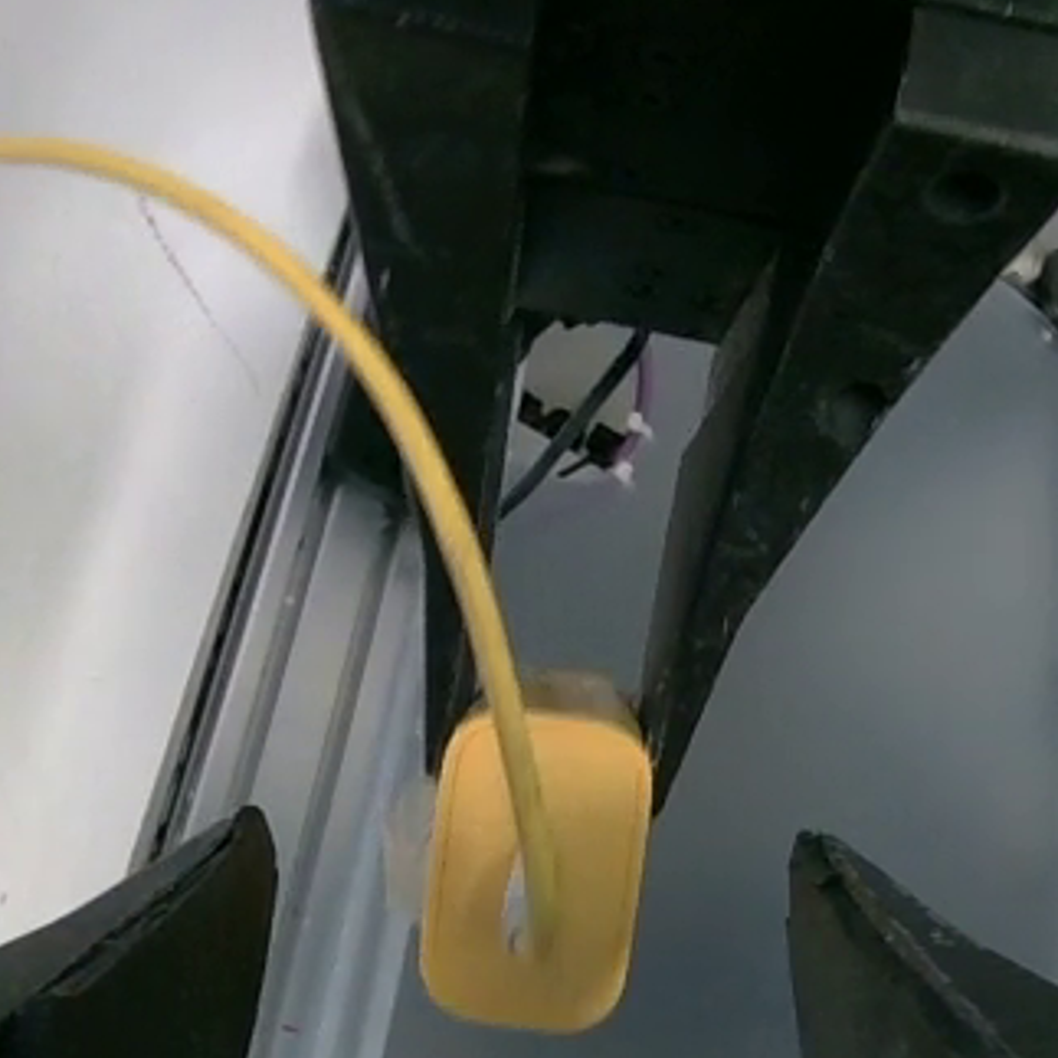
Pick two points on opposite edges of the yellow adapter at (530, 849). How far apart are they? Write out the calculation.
Real size ~ 2.7 cm
Endpoints: (435, 839), (643, 862)
Apparent size = sqrt((643 - 435)**2 + (862 - 839)**2) = 209 px
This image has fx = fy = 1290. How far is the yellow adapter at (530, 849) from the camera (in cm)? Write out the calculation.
Distance from the camera = focal length * real size / apparent size = 1290 * 2.7 / 209 = 16.7 cm
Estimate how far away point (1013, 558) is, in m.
0.779
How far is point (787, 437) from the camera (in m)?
0.158
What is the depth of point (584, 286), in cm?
19.9
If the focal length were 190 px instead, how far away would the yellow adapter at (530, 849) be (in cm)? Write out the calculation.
Distance from the camera = focal length * real size / apparent size = 190 * 2.7 / 209 = 2.5 cm
